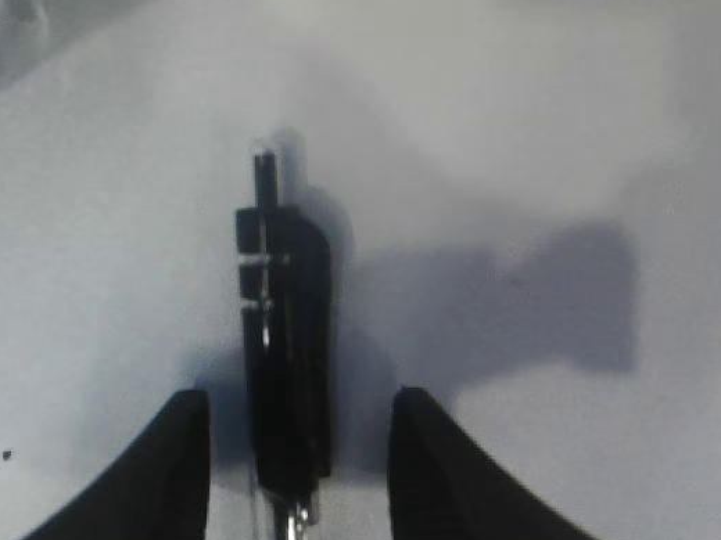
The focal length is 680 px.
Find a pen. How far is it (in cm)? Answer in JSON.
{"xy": [283, 249], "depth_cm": 11.4}
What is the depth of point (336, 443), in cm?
12.5
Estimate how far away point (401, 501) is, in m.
0.108
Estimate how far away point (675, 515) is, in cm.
12.4
